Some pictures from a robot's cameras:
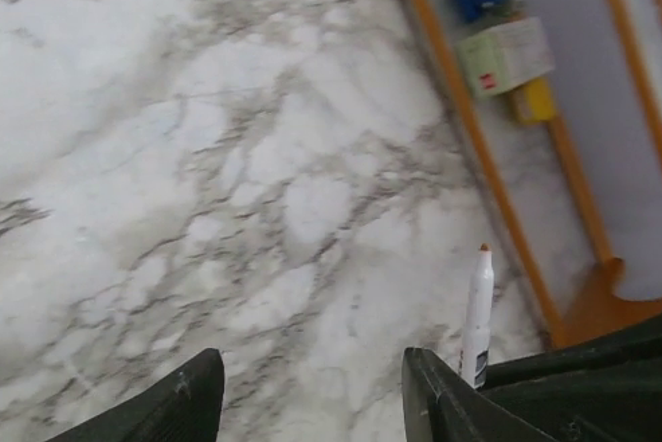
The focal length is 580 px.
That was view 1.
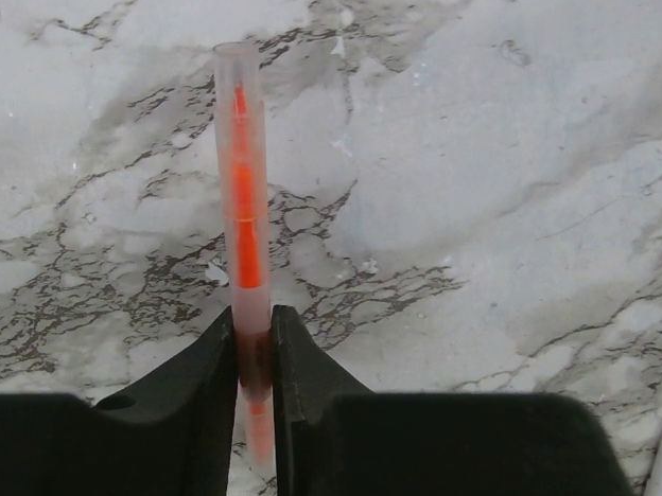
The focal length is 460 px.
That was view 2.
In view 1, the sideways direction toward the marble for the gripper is left.
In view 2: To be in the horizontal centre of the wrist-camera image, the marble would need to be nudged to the left.
